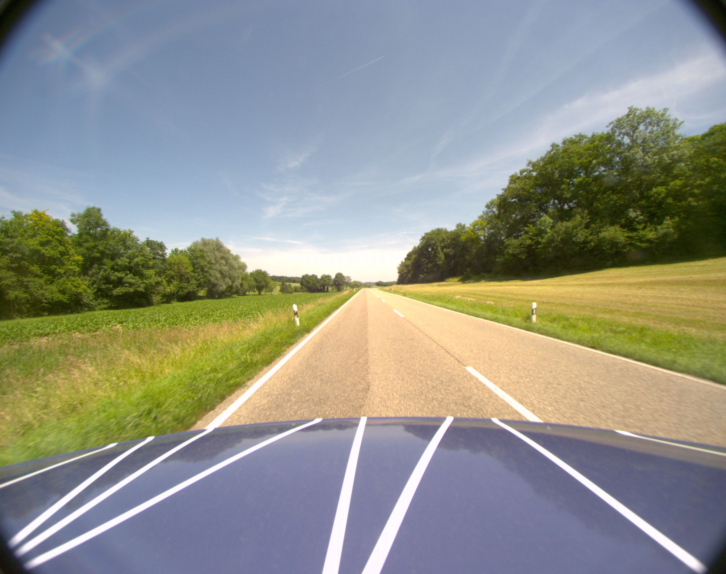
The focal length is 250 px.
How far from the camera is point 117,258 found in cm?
4641

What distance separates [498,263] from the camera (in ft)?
204

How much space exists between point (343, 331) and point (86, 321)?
3207cm

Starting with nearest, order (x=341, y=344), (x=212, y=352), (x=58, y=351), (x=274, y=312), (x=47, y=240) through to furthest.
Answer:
(x=341, y=344) → (x=212, y=352) → (x=58, y=351) → (x=274, y=312) → (x=47, y=240)

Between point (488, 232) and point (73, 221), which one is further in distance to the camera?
point (488, 232)

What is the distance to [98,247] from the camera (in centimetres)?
4344

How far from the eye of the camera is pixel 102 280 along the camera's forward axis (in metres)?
44.8

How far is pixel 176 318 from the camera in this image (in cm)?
2408

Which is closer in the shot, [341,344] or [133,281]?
[341,344]

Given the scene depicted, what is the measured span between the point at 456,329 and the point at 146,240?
78487 millimetres

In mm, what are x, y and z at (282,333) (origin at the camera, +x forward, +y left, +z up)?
(8543, 2755, -1445)

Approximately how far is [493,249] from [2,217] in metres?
85.6

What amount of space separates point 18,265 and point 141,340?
38.0m

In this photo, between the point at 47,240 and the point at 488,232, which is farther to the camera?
the point at 488,232

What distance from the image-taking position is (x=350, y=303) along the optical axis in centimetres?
2464

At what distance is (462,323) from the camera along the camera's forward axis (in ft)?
36.4

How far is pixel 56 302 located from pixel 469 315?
2040 inches

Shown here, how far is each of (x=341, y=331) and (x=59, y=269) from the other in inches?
1990

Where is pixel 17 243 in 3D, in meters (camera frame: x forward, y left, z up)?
(31.49, 42.84, 5.72)

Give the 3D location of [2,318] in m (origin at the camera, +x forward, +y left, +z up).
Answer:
(30.30, 43.01, -3.36)

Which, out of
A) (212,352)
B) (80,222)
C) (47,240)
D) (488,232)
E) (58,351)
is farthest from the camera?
(488,232)

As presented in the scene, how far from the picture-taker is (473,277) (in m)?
58.7

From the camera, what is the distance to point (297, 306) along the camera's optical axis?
33073mm
